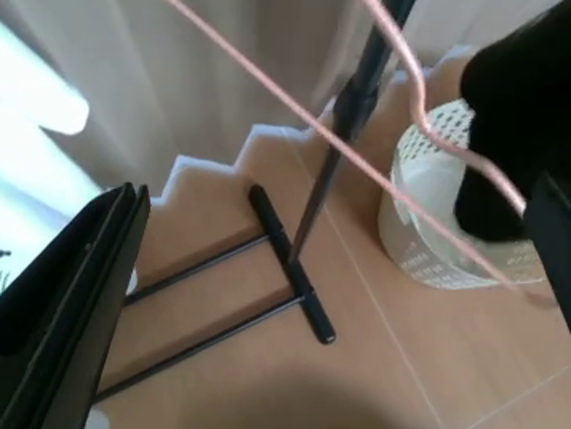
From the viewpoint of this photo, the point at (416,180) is 1.267 meters away.
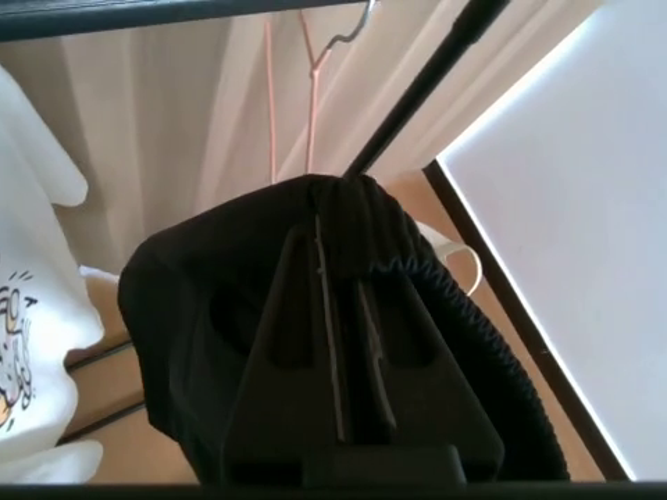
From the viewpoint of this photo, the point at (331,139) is 1.102 meters away.
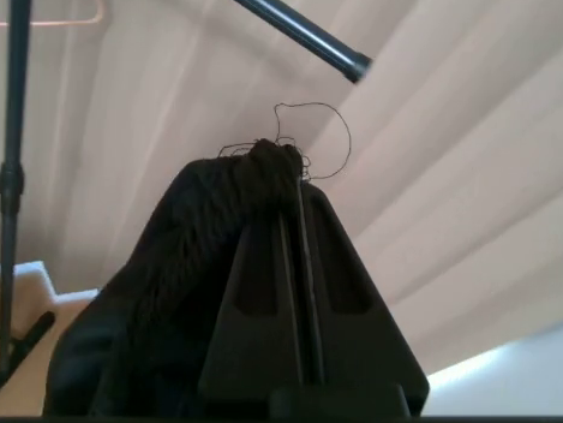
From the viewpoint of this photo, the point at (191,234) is 0.109 meters away.
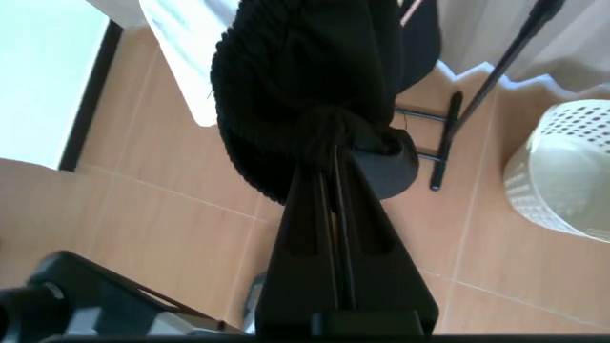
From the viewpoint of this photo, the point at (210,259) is 1.368 meters away.
